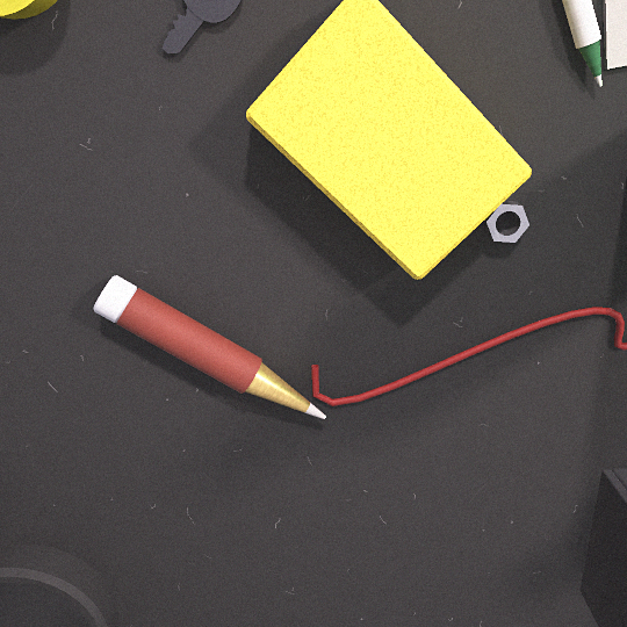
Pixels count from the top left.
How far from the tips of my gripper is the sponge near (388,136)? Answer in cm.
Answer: 17.5 cm
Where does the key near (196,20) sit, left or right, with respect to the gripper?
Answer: Left
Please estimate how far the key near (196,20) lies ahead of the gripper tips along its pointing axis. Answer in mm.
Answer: 190 mm
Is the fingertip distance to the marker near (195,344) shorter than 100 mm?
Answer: No
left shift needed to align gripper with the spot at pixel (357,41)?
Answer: No
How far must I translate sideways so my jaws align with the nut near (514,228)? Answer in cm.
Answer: Right by 9.8 cm
